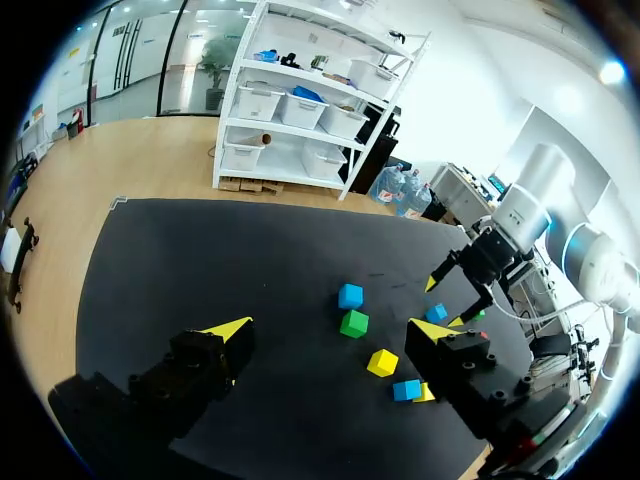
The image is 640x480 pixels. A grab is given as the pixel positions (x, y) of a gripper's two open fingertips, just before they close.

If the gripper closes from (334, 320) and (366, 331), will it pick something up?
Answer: Yes

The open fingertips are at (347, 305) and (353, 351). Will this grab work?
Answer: No

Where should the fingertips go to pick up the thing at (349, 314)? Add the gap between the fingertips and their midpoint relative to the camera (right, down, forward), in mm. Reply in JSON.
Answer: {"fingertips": [[331, 320], [369, 332]], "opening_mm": 66, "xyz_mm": [32, 126, 303]}

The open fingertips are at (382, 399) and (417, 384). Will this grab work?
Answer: No

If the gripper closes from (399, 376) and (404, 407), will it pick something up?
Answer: Yes

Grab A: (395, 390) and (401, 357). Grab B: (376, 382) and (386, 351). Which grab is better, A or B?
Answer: B

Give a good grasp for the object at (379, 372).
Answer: [[360, 357], [396, 372]]

